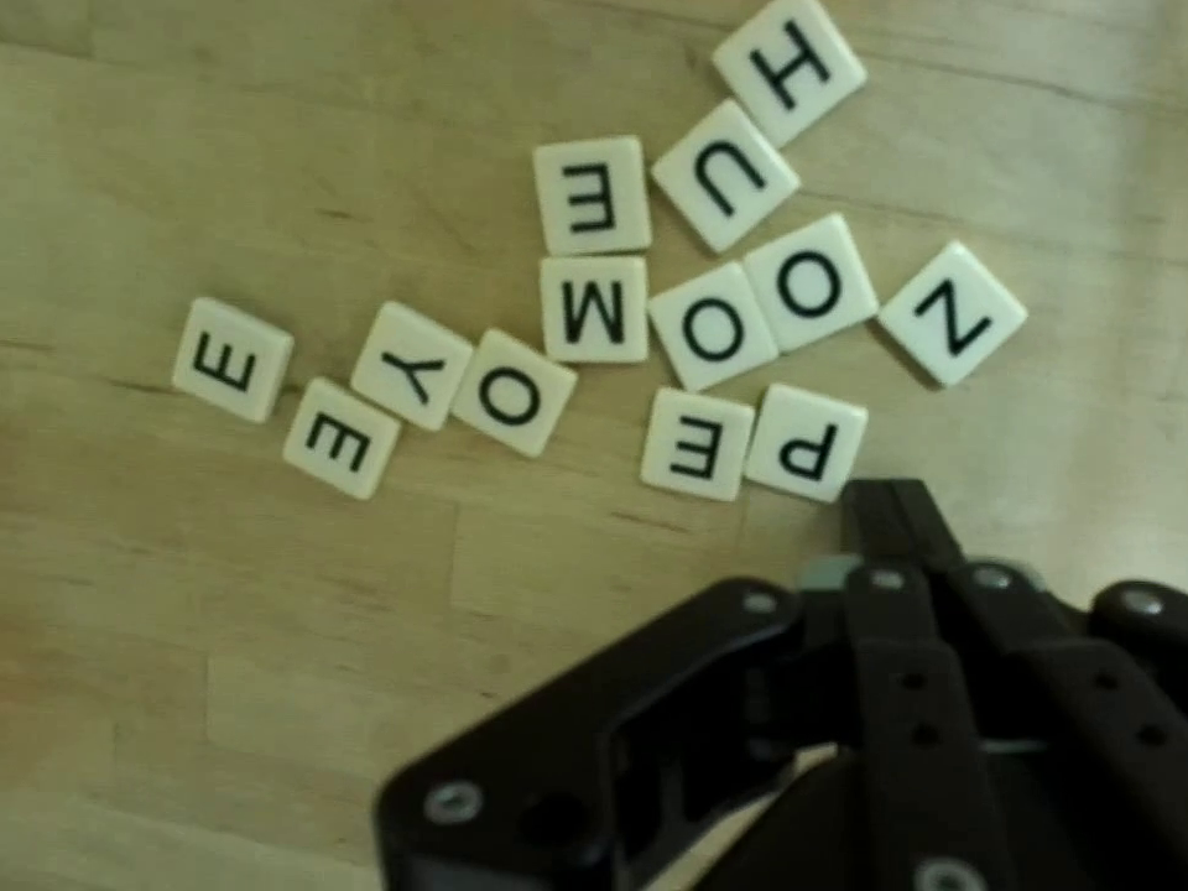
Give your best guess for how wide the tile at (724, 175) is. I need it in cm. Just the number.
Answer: 1.9
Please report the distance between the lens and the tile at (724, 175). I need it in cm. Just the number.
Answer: 15.3
